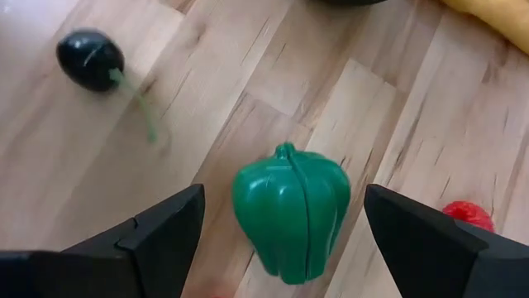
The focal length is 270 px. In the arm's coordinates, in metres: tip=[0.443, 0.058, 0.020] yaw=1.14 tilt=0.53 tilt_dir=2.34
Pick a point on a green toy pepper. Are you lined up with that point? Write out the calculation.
Green toy pepper: pixel (291, 210)
Where the gripper would land: (290, 198)
Gap right in the picture ≈ -0.004 m
Gap up in the picture ≈ -0.004 m
Picture right, in the arm's axes = (cos(yaw), sin(yaw)) = (cos(1.14), sin(1.14)) = (0.418, 0.909)
Picture up, in the arm's axes = (-sin(yaw), cos(yaw)) = (-0.909, 0.418)
Move = gap right * picture right + gap up * picture up = -0.004 * (0.418, 0.909) + (-0.004) * (-0.909, 0.418) = (0.002, -0.005) m
New position = tip + move = (0.443, 0.058) + (0.002, -0.005) = (0.445, 0.053) m
Length of the move = sqrt(0.002^2 + (-0.005)^2) = 0.005 m
Lined up (within 0.02 m)? 0.005 < 0.02, so yes
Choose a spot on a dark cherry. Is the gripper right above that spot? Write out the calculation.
Dark cherry: pixel (89, 58)
Where the gripper would land: (290, 198)
Gap right in the picture ≈ -0.082 m
Gap up in the picture ≈ 0.056 m
Picture right, in the arm's axes = (cos(yaw), sin(yaw)) = (cos(1.14), sin(1.14)) = (0.418, 0.909)
Picture up, in the arm's axes = (-sin(yaw), cos(yaw)) = (-0.909, 0.418)
Move = gap right * picture right + gap up * picture up = -0.082 * (0.418, 0.909) + 0.056 * (-0.909, 0.418) = (-0.085, -0.051) m
New position = tip + move = (0.443, 0.058) + (-0.085, -0.051) = (0.358, 0.007) m
Length of the move = sqrt((-0.085)^2 + (-0.051)^2) = 0.099 m
Lined up (within 0.02 m)? 0.099 >= 0.02, so no
